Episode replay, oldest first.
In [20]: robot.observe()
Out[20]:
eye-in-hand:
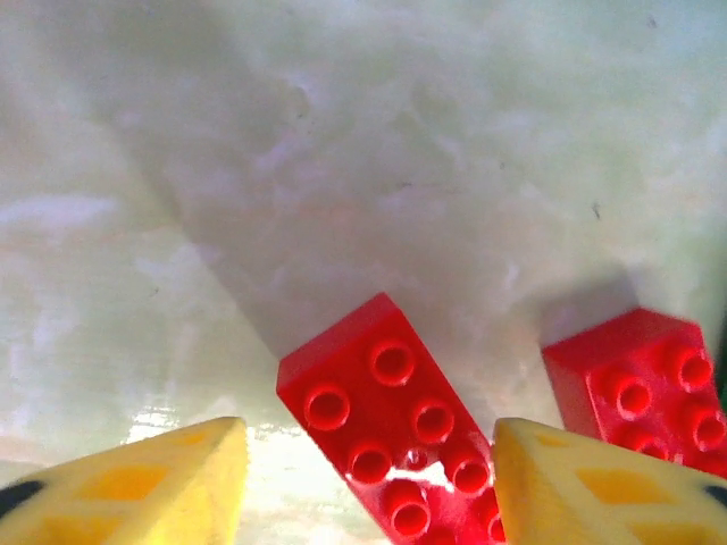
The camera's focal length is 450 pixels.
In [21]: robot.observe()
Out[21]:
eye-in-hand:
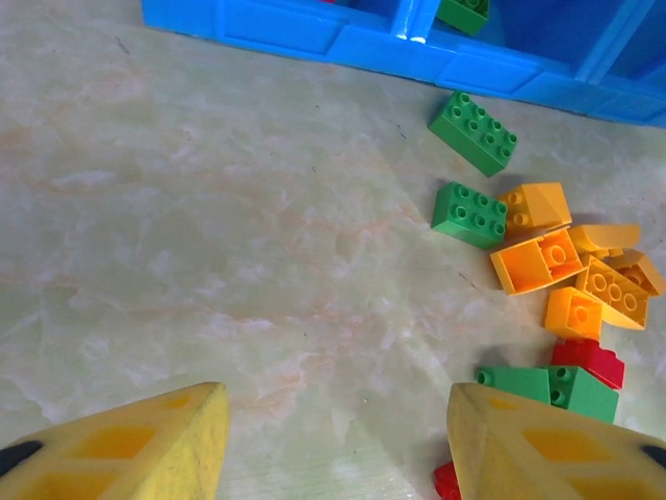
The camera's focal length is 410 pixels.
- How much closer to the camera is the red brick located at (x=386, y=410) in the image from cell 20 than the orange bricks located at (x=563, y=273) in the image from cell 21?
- 0.174 m.
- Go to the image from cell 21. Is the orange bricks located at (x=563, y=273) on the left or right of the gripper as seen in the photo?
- Right.
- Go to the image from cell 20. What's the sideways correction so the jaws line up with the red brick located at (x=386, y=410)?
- Right 0.004 m.
